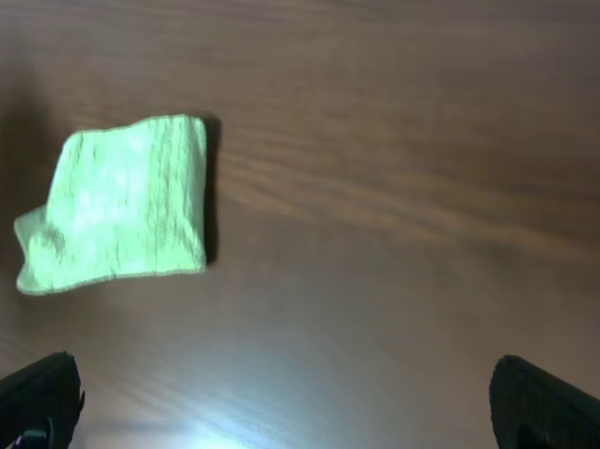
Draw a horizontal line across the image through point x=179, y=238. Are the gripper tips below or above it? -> The gripper tips appear below point x=179, y=238 in the image.
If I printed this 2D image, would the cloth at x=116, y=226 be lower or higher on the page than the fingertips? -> The cloth at x=116, y=226 is higher in the 2D image.
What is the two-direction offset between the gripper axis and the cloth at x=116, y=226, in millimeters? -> The sideways and vertical offset from the gripper's axis to the cloth at x=116, y=226 is 138 mm to the left and 71 mm down.
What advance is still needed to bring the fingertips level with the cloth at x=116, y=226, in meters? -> About 0.251 m along the axis.
